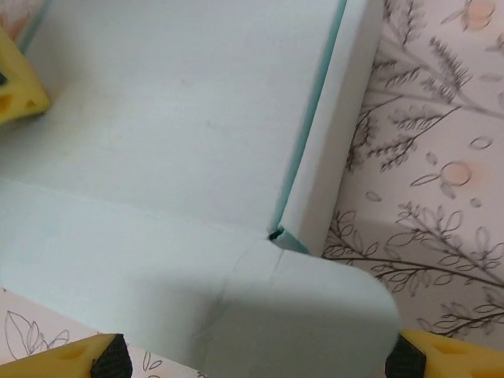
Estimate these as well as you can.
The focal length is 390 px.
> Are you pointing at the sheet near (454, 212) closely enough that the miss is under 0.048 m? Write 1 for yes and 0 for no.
0
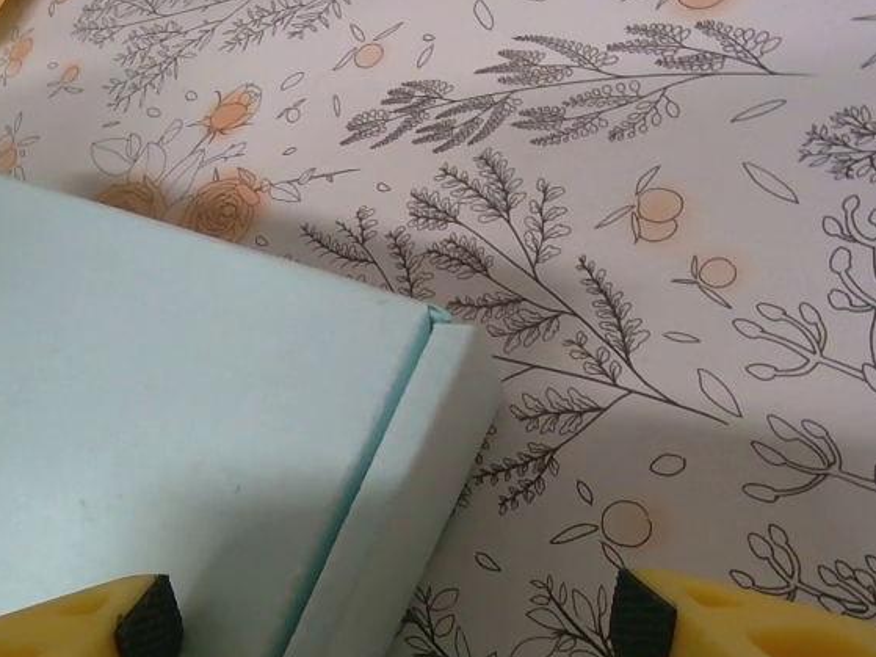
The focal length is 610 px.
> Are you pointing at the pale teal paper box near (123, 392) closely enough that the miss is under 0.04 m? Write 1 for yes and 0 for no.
0
